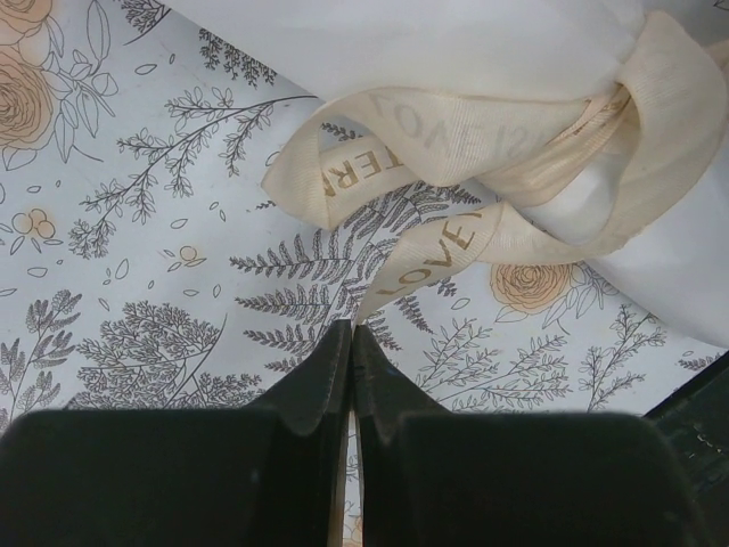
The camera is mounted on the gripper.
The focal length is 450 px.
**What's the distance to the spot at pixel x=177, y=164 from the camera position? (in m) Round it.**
~0.19 metres

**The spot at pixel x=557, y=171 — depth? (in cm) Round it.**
~15 centimetres

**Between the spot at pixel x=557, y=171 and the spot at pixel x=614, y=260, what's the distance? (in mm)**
~46 millimetres

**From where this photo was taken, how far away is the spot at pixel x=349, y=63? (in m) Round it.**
~0.11 metres

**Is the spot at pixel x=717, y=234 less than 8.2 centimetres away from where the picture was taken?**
No

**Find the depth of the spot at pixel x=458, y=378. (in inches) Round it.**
~9 inches

